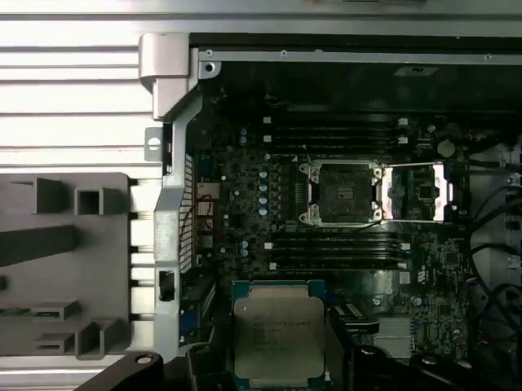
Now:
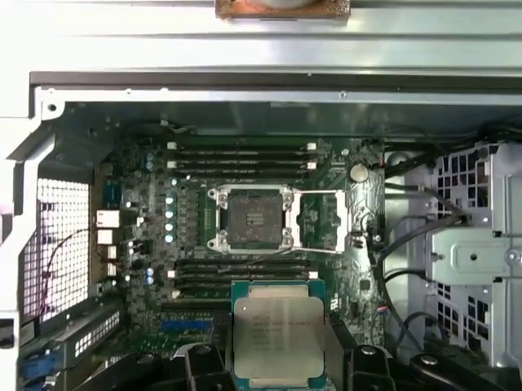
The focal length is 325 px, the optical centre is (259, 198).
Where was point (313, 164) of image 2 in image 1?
[405, 138]
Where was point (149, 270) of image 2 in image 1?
[244, 242]
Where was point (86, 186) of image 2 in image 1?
[190, 157]
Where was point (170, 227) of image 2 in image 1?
[264, 201]
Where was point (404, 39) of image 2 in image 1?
[484, 19]
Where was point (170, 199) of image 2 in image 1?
[264, 173]
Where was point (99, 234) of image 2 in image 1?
[199, 205]
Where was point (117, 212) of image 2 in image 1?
[218, 184]
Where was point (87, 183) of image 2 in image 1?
[190, 155]
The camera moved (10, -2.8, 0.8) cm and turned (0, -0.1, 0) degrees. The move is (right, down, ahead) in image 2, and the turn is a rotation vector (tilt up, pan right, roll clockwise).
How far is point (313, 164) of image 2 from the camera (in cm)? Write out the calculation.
Match in image 1: (405, 138)
Lens distortion: small
Corrected for the turn = (405, 138) rotated by (0, 0.1, 0) degrees = (406, 138)
Parallax in x = 406 - 313 = 93 px
Pixels from centre = 406 - 259 = 147 px
Depth = (focal length * move right - pixels from centre * move ahead) / parallax = (325 * 10 - 147 * 0.8) / 93 = (3250 - 117.6) / 93 = 3132.4 / 93 = 33.7 cm
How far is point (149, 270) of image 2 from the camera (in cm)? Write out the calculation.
Match in image 1: (244, 242)
Lens distortion: small
Corrected for the turn = (244, 242) rotated by (0, 0.1, 0) degrees = (245, 242)
Parallax in x = 245 - 149 = 96 px
Pixels from centre = 245 - 259 = -14 px
Depth = (focal length * move right - pixels from centre * move ahead) / parallax = (325 * 10 - (-14) * 0.8) / 96 = (3250 - (-11.2)) / 96 = 3261.2 / 96 = 34.0 cm
